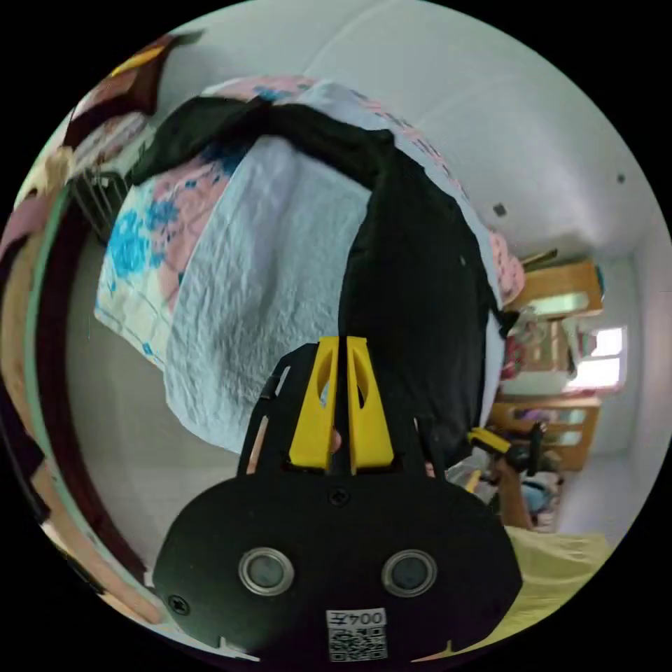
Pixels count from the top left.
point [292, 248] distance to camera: 10 in
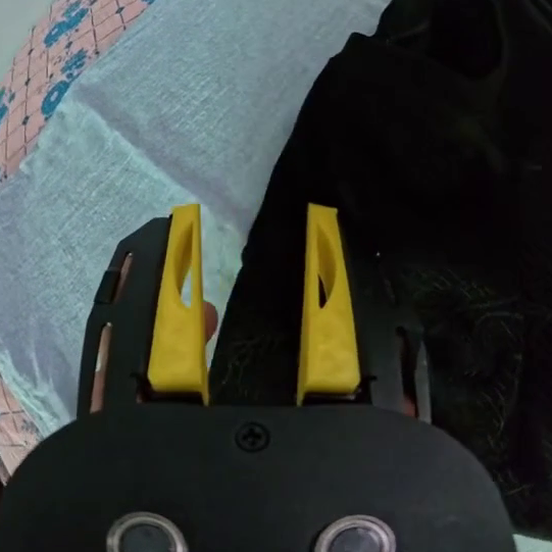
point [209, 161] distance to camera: 9 in
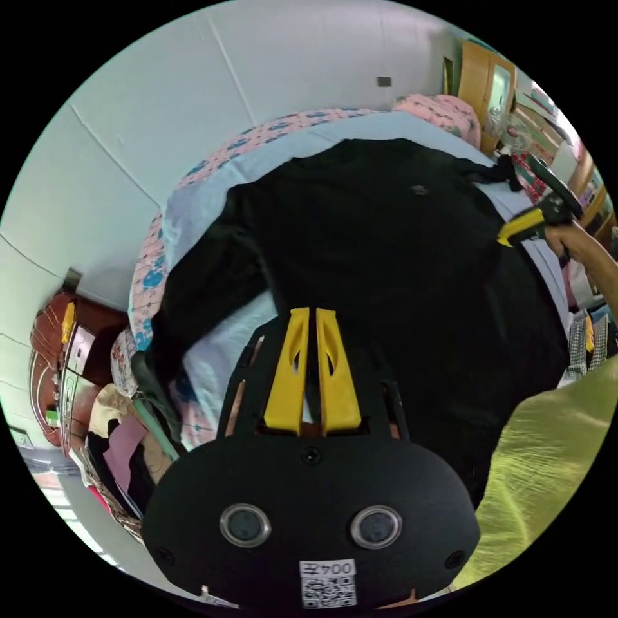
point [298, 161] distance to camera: 16 in
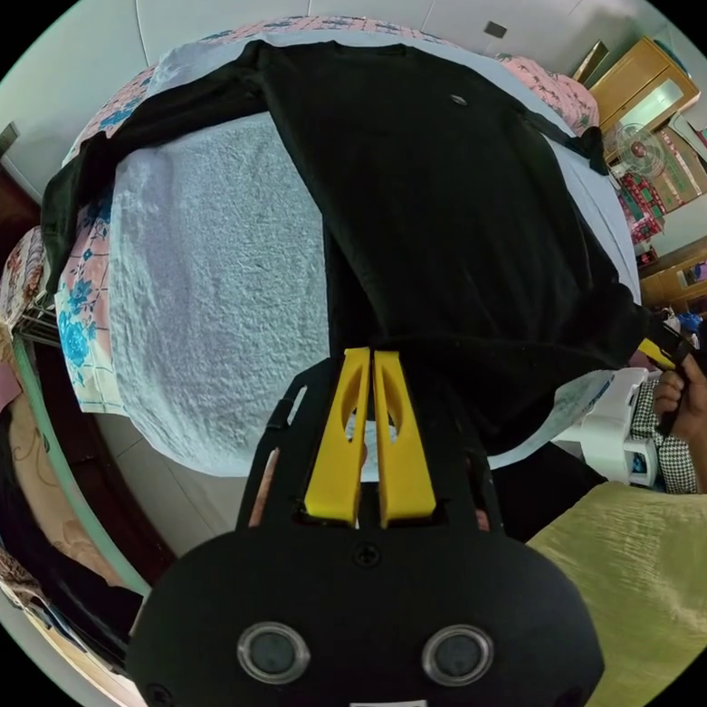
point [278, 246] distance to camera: 11 in
